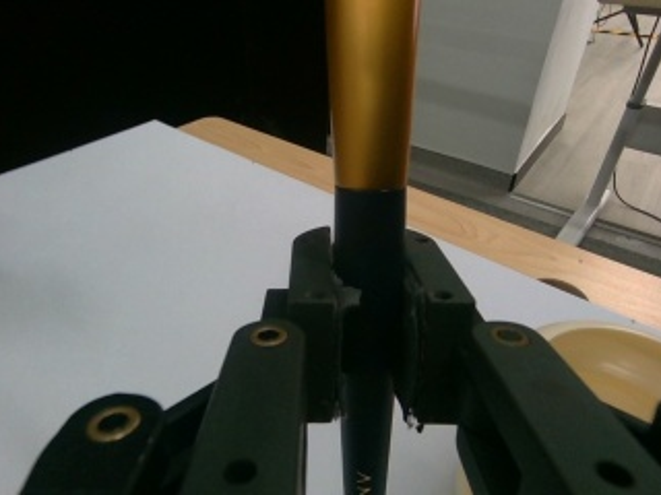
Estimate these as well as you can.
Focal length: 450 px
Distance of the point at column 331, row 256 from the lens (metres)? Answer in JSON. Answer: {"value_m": 0.094}
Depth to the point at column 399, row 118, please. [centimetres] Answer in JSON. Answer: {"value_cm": 7.8}
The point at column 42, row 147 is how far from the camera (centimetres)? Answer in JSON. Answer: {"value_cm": 102.5}
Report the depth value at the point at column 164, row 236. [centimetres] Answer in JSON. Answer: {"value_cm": 40.9}
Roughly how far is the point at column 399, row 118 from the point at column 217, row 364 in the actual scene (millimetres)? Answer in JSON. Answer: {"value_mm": 257}
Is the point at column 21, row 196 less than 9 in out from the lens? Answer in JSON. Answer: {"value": false}
